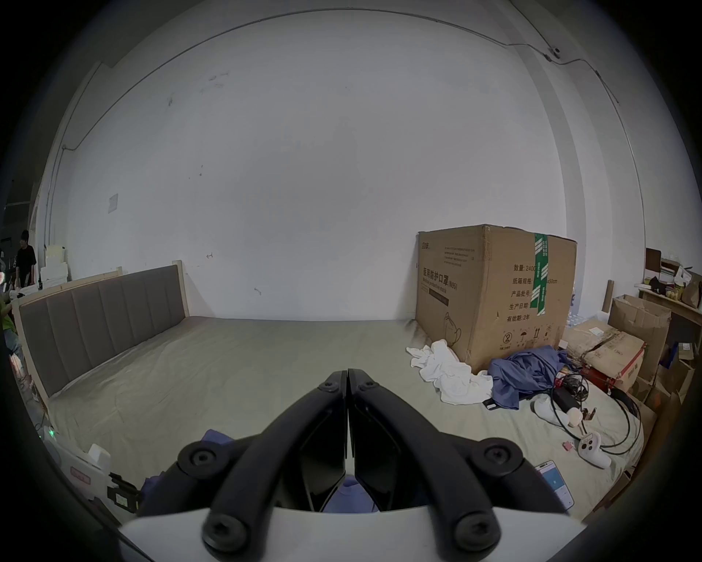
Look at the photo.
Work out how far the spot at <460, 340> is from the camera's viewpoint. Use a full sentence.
From where the picture was taken, the spot at <460, 340> is about 63.7 cm away.
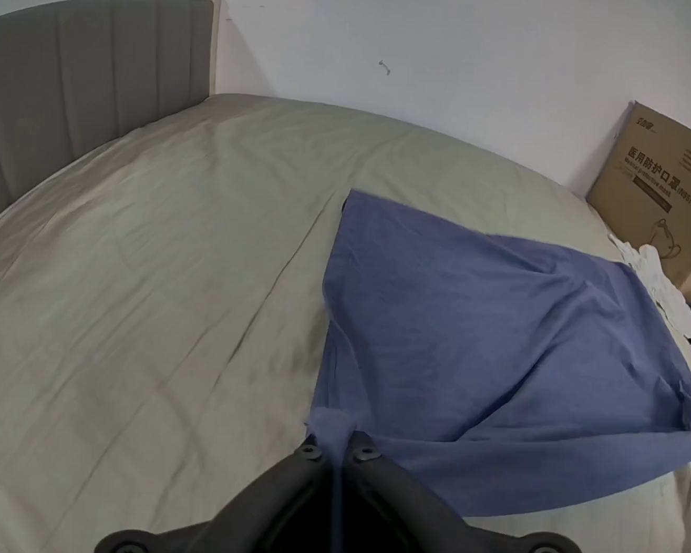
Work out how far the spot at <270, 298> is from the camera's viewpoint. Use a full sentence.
From where the picture was taken, the spot at <270, 298> is about 24.9 cm away.
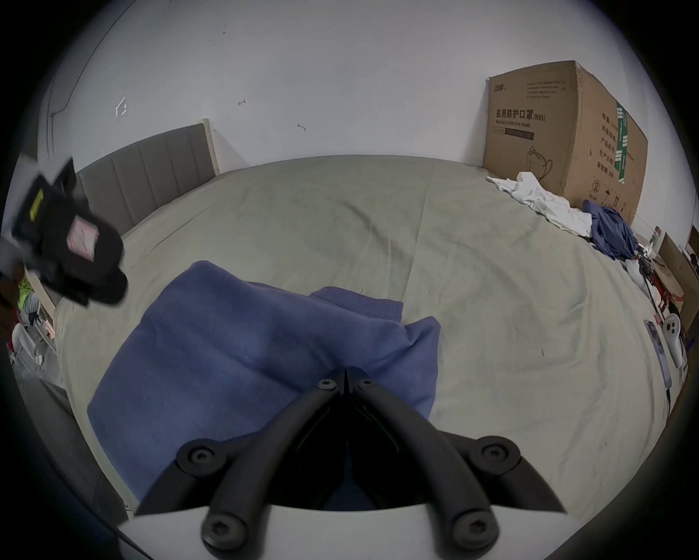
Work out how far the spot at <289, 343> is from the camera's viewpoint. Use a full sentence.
From where the picture was taken, the spot at <289, 343> is about 12.0 cm away.
